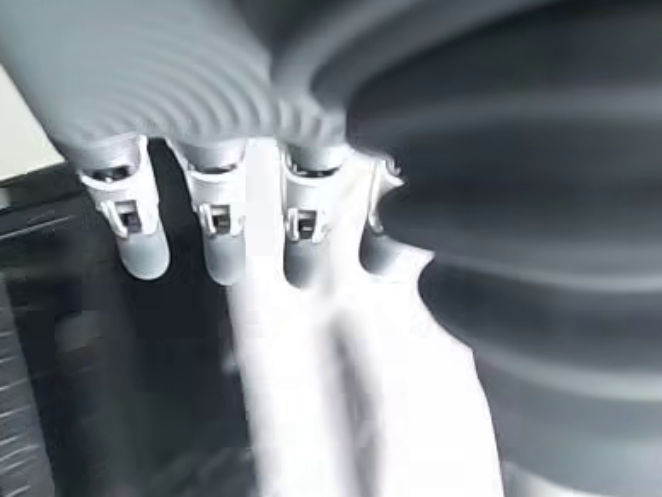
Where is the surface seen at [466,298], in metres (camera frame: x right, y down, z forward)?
(0.018, 0.007, 0.071)

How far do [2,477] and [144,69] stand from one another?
1.543 feet

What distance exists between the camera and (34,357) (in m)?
0.41

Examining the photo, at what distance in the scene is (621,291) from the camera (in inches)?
2.36

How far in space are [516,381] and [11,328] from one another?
44.6 centimetres

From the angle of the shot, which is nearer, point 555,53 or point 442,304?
point 555,53

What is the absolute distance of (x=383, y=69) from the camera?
2.58 inches

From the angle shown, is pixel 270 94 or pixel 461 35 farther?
pixel 270 94

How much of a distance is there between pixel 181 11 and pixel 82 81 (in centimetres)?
2.4

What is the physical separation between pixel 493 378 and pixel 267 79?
2.04 inches

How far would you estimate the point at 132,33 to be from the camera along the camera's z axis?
0.07 metres

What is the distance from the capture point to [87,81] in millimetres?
83

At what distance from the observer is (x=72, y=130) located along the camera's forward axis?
0.10m

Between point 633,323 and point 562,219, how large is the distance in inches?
0.63

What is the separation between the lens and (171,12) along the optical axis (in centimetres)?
7.0

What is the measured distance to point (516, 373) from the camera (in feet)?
0.23

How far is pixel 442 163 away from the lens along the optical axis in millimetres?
66

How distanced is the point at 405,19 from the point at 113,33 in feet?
0.13

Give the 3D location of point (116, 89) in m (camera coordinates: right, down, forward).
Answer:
(-0.032, -0.023, 0.084)

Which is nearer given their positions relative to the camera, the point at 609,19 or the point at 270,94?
the point at 609,19

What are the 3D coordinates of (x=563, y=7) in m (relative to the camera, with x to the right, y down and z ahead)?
(0.020, -0.021, 0.052)
